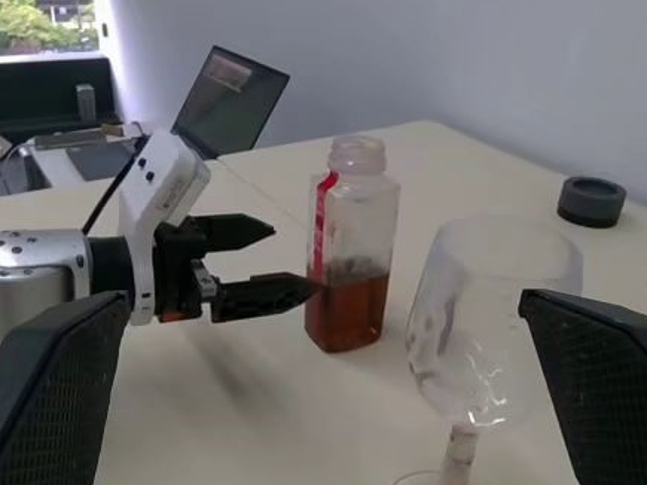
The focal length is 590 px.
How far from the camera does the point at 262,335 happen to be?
44.9cm

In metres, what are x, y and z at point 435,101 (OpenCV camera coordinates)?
(0.162, -0.207, 0.884)

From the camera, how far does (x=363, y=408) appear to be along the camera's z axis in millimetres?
390

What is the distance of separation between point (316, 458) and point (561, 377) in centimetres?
28.1

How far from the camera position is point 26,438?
2.34 inches

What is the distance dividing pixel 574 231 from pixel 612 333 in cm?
59.8

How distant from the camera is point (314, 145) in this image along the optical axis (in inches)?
31.89

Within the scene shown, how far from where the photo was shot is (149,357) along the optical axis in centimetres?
41.7

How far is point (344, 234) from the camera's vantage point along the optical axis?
15.18 inches

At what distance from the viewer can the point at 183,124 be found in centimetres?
104.4

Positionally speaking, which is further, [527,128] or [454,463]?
[527,128]

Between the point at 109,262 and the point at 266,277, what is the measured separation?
10.0cm

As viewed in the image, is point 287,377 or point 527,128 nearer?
point 287,377

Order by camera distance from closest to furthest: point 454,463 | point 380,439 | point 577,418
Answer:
1. point 577,418
2. point 454,463
3. point 380,439

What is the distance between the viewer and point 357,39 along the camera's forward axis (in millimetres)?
948

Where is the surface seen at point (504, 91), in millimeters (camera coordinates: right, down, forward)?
(237, -199, 799)

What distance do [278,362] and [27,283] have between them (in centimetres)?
19.4

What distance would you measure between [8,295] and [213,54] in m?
0.833

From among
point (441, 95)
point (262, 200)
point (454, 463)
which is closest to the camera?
point (454, 463)

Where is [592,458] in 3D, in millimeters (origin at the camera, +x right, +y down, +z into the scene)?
(38, 31, 86)

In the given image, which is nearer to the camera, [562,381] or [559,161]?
[562,381]

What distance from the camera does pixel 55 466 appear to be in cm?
6.6
